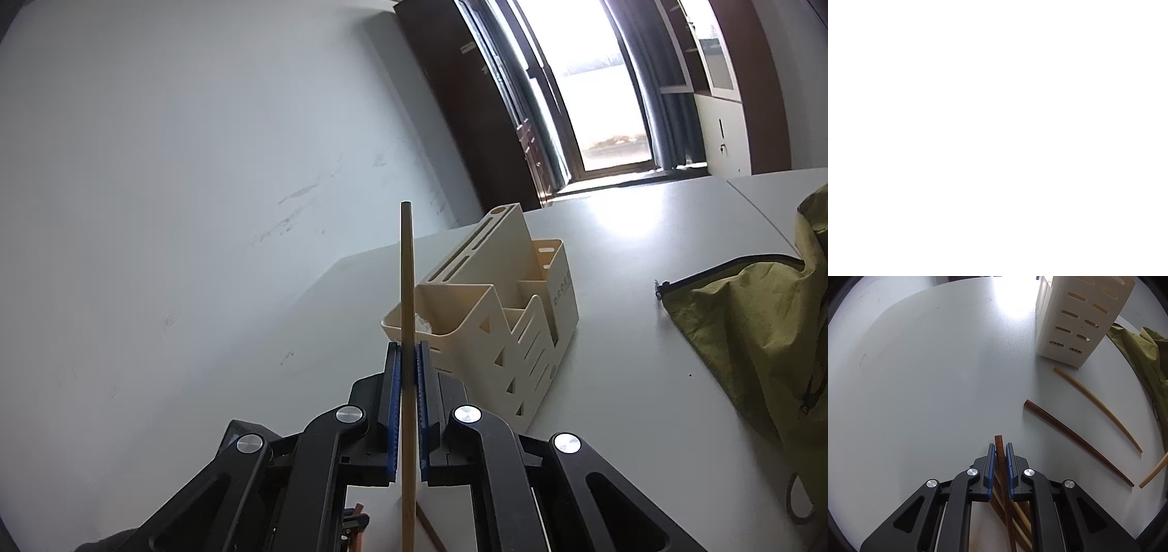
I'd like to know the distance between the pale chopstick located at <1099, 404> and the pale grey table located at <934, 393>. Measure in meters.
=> 0.226 metres
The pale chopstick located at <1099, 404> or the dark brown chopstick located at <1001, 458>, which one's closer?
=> the dark brown chopstick
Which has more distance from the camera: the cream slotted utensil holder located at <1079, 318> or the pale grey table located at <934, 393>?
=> the pale grey table
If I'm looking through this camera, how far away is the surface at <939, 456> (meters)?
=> 0.125 metres
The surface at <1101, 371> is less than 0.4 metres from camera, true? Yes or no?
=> yes
